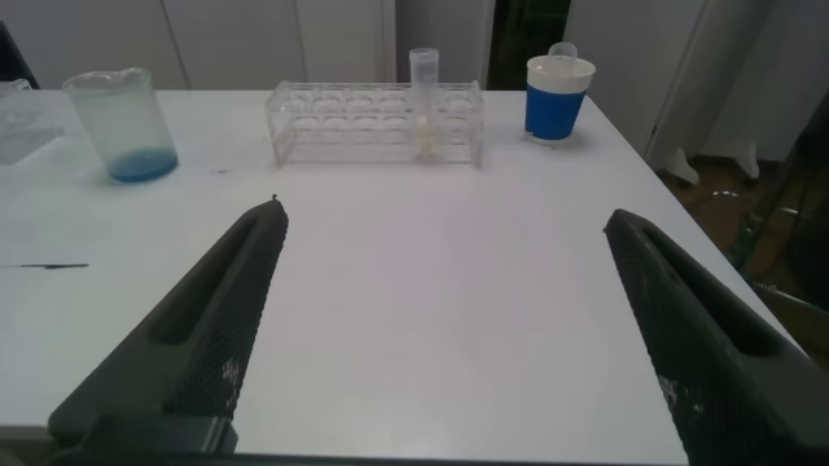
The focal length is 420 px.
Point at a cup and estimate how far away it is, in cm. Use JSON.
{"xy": [560, 73], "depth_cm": 48.9}
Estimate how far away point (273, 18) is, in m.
1.277
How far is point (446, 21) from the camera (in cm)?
117.8
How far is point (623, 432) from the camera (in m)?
0.250
